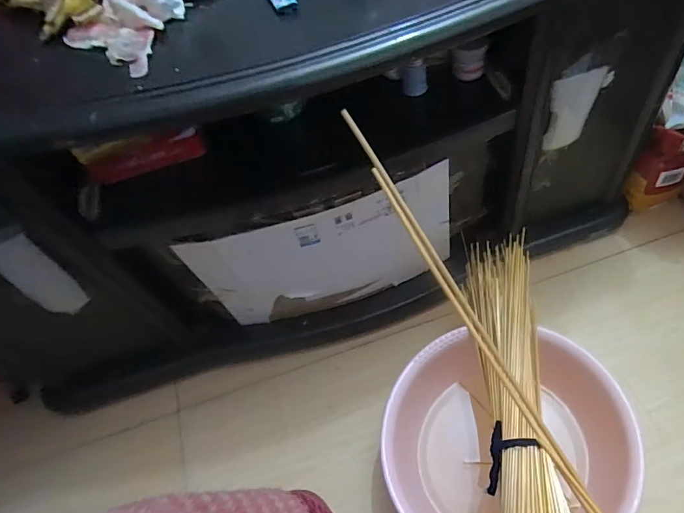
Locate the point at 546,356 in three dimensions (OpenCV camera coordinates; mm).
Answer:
(360, 175, 759)

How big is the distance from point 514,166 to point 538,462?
0.44m

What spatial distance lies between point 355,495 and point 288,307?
33.3 centimetres

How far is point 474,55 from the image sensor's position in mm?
679

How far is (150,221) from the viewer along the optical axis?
2.252 feet

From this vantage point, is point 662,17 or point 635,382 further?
point 635,382

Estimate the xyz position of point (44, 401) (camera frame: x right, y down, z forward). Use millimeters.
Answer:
(-520, 266, 910)

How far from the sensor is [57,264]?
27.88 inches

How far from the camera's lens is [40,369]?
35.65 inches

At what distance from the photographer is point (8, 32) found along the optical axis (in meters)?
0.58

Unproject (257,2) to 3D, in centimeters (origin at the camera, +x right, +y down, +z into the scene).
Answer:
(-8.0, -25.6, 52.5)

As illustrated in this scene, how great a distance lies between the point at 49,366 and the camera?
91.0 centimetres

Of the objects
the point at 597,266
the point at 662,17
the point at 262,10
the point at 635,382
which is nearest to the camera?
the point at 262,10

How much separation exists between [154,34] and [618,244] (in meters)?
0.84

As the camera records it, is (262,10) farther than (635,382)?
No

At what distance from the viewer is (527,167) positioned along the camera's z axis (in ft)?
2.37

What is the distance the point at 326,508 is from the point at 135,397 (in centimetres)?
44.4

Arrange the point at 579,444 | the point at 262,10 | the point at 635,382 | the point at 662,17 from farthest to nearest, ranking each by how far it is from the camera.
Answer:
the point at 635,382, the point at 579,444, the point at 662,17, the point at 262,10

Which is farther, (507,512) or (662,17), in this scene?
(662,17)

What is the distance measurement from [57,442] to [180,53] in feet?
2.59

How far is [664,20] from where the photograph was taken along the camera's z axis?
1.914 feet

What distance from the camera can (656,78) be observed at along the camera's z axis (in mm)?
654

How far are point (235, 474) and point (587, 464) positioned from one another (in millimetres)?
572
